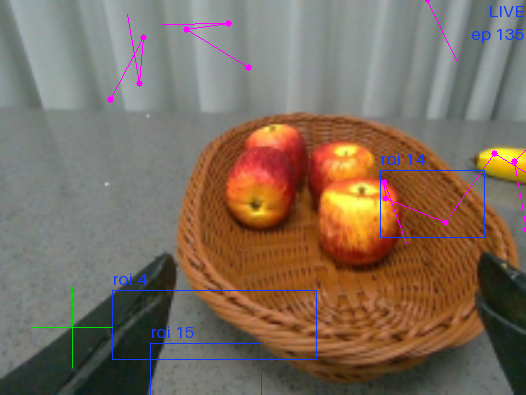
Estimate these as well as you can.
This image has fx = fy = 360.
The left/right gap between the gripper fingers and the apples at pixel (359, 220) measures 43 mm to the right.
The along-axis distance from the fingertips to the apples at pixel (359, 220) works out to 135 mm.
